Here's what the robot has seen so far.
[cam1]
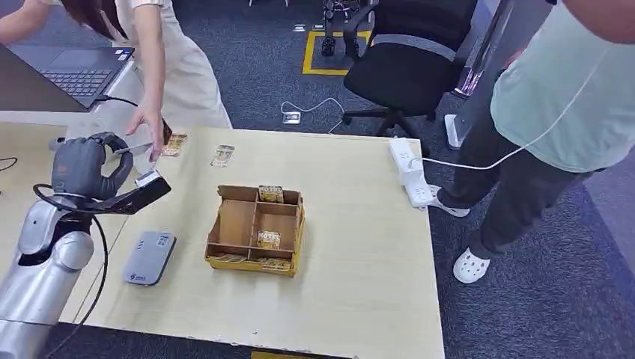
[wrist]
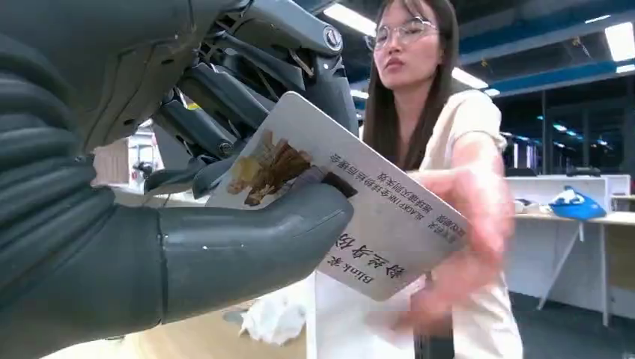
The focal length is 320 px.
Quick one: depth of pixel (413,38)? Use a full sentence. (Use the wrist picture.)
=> The camera sees pixel (413,38) at a depth of 0.543 m.
